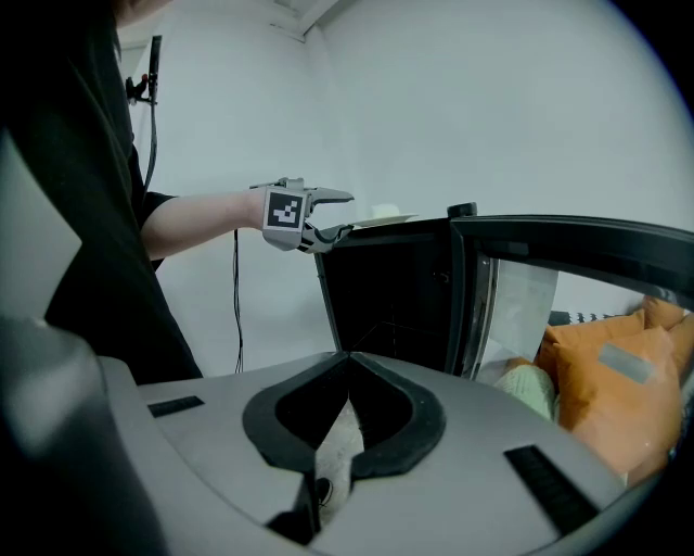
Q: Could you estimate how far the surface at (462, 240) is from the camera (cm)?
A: Maybe 15.0 cm.
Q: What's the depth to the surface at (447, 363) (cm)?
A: 20.4 cm, roughly.
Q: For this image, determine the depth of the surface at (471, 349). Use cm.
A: Somewhere near 18.0 cm.
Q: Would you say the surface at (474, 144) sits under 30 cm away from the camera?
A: Nope.
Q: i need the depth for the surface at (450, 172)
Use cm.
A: Estimated at 55.2 cm.
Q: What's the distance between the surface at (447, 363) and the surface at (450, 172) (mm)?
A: It's about 714 mm.
